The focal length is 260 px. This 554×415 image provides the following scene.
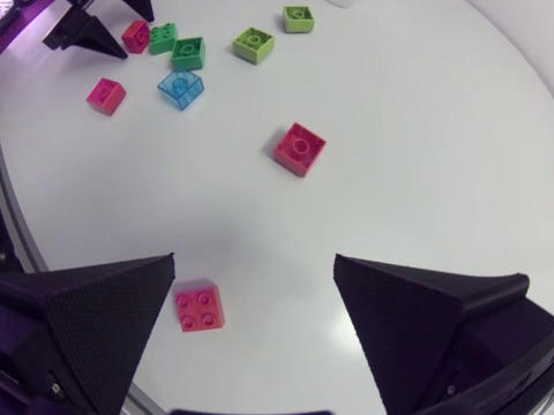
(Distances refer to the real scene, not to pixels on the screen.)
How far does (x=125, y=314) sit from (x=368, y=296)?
0.254 ft

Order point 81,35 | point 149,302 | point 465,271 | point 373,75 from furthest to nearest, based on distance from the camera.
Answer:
point 373,75 → point 465,271 → point 81,35 → point 149,302

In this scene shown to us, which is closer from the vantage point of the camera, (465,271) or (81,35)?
(81,35)

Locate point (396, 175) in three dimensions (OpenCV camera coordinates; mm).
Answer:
(114, -29, 230)

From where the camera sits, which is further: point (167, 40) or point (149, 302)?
point (167, 40)

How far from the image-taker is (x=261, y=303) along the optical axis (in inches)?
7.93

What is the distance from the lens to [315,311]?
0.663 ft

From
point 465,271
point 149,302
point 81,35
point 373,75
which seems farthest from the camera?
point 373,75

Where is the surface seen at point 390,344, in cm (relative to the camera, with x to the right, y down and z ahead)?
(3.5, 4.1, 6.6)

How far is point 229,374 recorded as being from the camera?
0.187 metres

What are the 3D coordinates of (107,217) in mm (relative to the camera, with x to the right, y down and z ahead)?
(-155, 11, 207)

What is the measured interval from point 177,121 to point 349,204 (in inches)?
6.96

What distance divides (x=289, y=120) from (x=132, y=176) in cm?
15.6

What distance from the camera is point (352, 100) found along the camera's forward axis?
243mm

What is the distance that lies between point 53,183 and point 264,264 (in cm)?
24.2

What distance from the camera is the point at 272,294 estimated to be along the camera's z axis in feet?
0.667

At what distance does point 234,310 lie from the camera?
0.652ft

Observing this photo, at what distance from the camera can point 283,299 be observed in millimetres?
203

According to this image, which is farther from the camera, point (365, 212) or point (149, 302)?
point (365, 212)

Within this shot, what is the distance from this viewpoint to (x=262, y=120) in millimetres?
233

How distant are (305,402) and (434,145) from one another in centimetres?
28.1

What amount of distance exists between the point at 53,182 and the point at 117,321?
0.255 metres

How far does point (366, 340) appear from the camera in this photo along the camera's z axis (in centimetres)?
8.0
